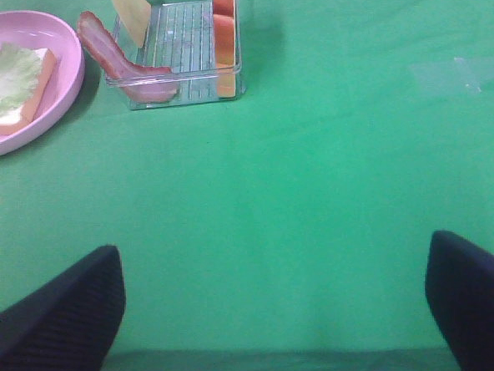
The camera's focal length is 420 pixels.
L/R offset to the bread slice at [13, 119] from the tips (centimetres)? 23.8 left
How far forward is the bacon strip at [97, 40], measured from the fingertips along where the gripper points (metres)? 0.304
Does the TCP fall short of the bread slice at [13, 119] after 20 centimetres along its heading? yes
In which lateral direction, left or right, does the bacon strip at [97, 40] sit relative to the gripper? left
